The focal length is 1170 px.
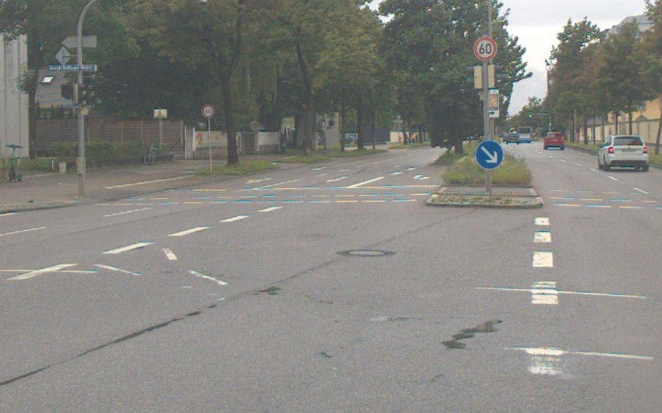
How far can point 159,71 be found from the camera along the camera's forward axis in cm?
6857

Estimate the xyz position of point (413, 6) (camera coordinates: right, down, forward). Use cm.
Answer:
(434, -1012, 6156)

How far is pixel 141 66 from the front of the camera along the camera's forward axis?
2687 inches

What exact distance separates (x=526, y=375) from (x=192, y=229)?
12923 mm

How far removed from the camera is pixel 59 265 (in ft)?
47.9

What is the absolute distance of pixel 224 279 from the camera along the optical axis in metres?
12.6

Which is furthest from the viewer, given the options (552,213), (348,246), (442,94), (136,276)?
(442,94)

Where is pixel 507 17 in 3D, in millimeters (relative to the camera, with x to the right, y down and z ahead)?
(9939, -10159, 65707)

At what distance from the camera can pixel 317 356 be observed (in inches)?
327

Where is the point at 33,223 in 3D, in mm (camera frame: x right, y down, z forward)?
(-5951, 338, 23151)

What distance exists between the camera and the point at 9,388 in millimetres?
7106

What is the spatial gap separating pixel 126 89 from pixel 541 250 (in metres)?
56.3

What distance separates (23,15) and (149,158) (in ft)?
39.4

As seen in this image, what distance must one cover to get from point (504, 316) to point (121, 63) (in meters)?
61.3

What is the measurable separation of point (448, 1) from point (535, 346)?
53552 mm

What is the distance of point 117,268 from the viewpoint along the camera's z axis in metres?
14.1

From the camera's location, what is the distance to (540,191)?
30.4 metres

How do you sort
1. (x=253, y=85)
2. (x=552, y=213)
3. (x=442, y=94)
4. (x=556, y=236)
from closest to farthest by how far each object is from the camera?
(x=556, y=236) → (x=552, y=213) → (x=442, y=94) → (x=253, y=85)

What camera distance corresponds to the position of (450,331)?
9024 mm

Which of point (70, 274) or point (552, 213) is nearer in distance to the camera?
point (70, 274)

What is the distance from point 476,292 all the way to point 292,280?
2053mm

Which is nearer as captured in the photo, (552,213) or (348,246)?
(348,246)

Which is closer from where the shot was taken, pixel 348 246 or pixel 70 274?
pixel 70 274
